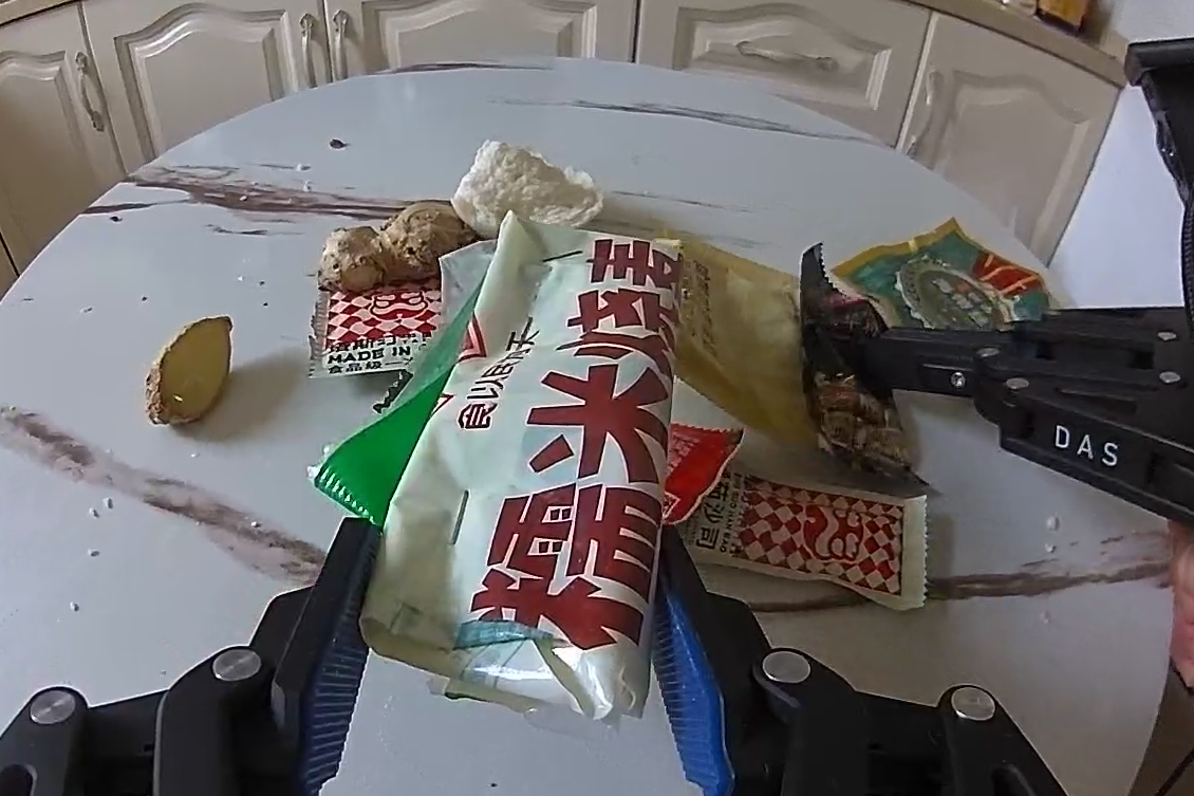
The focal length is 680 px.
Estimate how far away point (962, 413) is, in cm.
21.5
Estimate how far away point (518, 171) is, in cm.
26.9
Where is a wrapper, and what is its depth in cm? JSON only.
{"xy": [512, 584], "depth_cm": 10.0}
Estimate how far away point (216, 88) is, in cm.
84.1
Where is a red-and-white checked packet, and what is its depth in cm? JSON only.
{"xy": [864, 540], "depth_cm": 17.9}
